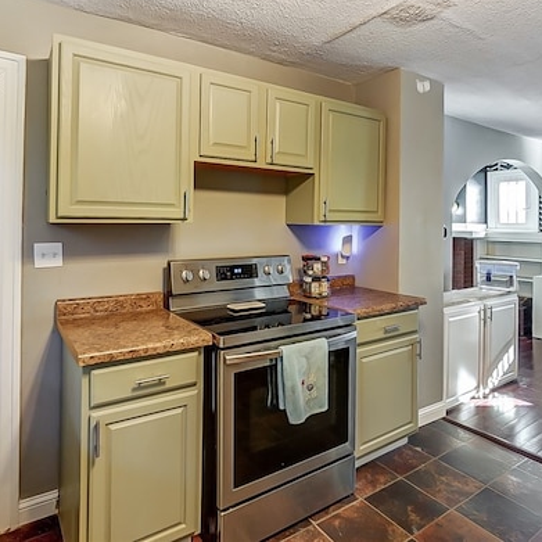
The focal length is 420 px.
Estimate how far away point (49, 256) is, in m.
1.96
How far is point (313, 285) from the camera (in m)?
2.61
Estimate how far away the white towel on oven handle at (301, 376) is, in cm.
190.1
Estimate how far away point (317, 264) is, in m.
2.67
